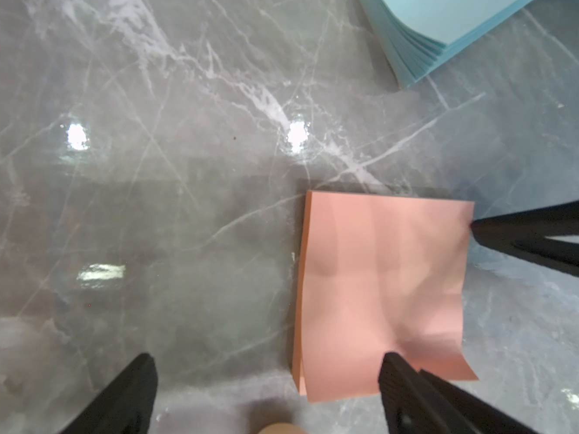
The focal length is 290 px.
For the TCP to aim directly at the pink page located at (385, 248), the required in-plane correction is 4.9 cm right and 1.6 cm up.
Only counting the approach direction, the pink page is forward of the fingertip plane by 4.0 cm.
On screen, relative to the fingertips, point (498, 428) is lower.
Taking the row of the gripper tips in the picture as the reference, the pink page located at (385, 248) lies above it.
